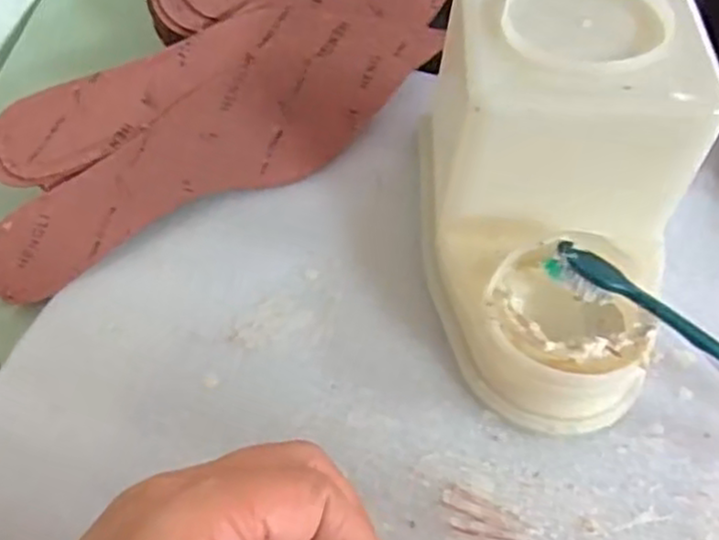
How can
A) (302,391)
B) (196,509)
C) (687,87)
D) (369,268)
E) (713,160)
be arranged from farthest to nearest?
(713,160)
(369,268)
(302,391)
(687,87)
(196,509)

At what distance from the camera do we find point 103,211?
0.402 meters

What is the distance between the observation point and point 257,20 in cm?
45.1

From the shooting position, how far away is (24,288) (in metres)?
0.382

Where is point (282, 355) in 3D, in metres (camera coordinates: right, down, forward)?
(-0.038, 0.041, 0.349)

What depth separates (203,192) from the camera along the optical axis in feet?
1.331

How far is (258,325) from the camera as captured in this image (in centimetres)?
35.8

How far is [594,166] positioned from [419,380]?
11.9 cm

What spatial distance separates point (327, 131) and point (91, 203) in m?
0.145

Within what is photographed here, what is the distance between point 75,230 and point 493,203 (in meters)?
0.229

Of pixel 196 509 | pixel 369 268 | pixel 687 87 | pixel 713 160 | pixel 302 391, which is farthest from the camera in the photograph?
pixel 713 160

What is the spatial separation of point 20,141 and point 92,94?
0.173ft

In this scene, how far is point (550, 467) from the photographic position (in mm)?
326

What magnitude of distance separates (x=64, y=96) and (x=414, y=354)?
0.852 ft

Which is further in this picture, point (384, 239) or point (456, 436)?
point (384, 239)

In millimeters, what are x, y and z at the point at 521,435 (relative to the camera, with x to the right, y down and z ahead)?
(70, 73, 334)

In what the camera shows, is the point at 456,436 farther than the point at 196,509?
Yes

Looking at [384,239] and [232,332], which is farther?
[384,239]

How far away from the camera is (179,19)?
1.517ft

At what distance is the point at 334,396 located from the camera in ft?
1.108

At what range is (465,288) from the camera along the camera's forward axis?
1.149 feet

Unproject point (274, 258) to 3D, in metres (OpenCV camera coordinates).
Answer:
(-0.046, -0.006, 0.383)

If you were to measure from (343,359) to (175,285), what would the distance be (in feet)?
0.330
